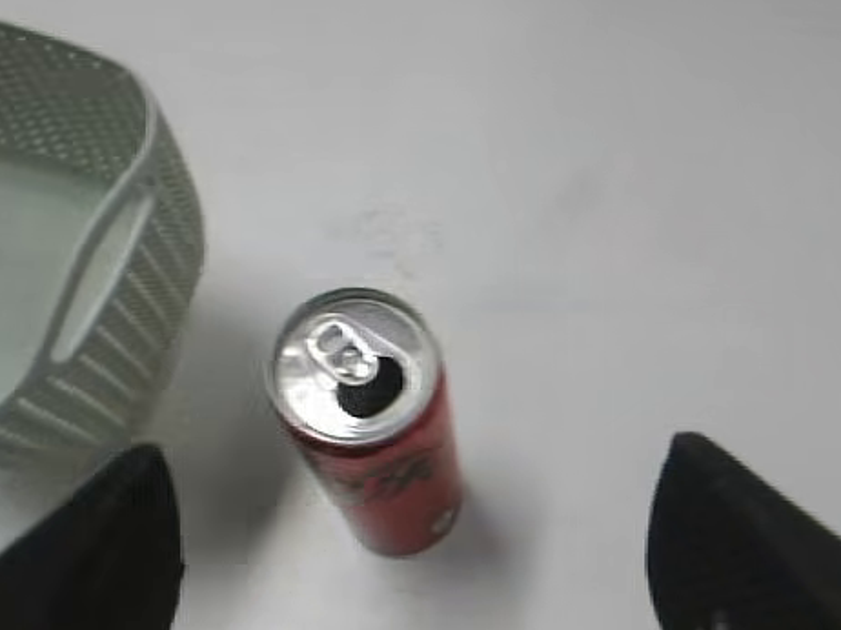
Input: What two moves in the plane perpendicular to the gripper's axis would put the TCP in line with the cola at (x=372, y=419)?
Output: Move the gripper 1.1 centimeters left and 6.1 centimeters down.
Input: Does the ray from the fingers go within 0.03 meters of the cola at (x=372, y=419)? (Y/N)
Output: N.
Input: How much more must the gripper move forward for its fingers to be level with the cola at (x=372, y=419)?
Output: I'd say 13.0 centimeters.
